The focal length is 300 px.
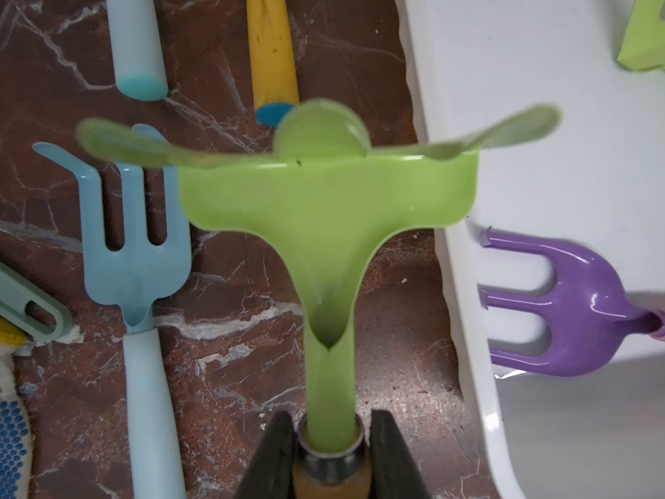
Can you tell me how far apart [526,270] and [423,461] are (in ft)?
0.403

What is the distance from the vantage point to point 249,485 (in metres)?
0.065

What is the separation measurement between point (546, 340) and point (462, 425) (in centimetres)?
6.8

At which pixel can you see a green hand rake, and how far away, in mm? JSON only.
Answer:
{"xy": [324, 197], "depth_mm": 72}

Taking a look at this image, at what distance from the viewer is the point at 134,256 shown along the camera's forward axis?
179 mm

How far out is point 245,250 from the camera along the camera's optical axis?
0.185 meters

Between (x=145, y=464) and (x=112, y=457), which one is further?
(x=112, y=457)

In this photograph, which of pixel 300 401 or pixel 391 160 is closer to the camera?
pixel 391 160

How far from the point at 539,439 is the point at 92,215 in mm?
277

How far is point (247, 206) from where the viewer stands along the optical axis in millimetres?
72

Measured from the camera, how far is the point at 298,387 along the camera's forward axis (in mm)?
183

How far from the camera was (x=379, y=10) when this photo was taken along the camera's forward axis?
182 millimetres

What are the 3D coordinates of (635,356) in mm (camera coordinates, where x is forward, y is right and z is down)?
(176, 177, 59)

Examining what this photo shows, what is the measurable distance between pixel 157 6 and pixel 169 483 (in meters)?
0.260

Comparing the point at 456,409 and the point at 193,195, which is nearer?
the point at 193,195

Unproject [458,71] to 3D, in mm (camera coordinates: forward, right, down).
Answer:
(179, 73, -97)

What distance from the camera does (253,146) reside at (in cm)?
18.4

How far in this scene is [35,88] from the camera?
187 millimetres
